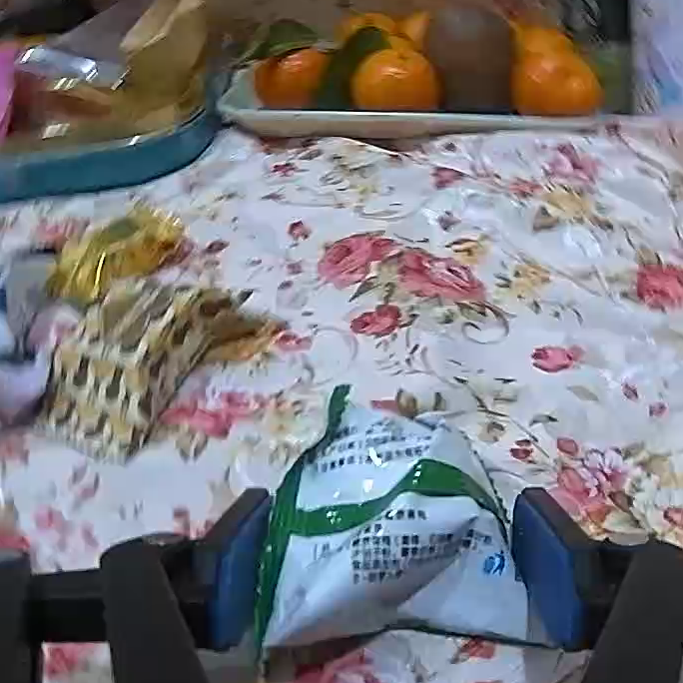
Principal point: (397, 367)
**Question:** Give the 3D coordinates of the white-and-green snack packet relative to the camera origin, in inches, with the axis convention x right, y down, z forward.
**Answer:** -0.1, 1.3, 4.7

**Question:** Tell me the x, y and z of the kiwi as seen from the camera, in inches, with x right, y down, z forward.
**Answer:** 1.3, -5.6, 13.5

